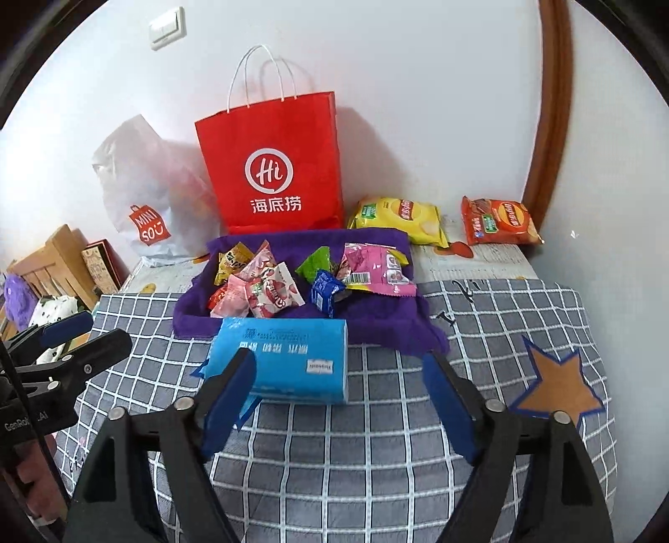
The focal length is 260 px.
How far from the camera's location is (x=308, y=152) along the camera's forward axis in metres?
0.361

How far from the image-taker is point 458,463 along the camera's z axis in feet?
0.658

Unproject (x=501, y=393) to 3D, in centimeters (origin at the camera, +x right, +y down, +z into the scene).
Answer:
(19.8, 13.2, 24.8)

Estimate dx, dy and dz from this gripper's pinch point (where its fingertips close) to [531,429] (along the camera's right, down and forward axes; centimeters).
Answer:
(5.9, 0.9, -7.5)

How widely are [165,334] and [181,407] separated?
0.359m

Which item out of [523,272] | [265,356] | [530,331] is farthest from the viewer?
[523,272]

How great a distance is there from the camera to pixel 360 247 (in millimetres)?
370

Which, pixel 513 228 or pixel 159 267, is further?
pixel 159 267

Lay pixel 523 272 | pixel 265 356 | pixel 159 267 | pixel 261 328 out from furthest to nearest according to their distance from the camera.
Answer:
pixel 159 267, pixel 523 272, pixel 261 328, pixel 265 356

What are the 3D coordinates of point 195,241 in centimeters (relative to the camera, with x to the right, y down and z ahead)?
(-28.7, -8.5, 45.6)

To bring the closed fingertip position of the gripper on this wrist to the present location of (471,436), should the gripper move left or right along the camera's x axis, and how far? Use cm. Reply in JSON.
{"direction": "right", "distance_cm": 3.7}

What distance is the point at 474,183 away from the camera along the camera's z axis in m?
0.494

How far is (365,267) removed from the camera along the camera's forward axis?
33.3 centimetres

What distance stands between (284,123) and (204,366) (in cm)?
36.7

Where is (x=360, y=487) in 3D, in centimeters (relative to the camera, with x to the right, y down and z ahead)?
(2.1, 20.0, 19.6)

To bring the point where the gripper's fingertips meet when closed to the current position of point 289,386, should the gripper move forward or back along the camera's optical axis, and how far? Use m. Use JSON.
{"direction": "forward", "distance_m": 0.108}

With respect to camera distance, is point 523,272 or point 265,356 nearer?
point 265,356

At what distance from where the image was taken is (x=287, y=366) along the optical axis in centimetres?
24.8

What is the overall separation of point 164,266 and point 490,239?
70.3 cm

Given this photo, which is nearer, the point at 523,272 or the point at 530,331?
the point at 530,331

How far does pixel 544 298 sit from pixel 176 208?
26.63 inches

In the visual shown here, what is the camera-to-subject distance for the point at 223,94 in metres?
0.363

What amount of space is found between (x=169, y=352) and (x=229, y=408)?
13.21 inches

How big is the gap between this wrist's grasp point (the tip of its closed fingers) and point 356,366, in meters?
0.187

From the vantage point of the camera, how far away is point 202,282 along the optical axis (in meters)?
0.374

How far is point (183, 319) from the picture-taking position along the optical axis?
32.4 centimetres

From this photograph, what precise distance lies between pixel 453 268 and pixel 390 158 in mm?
252
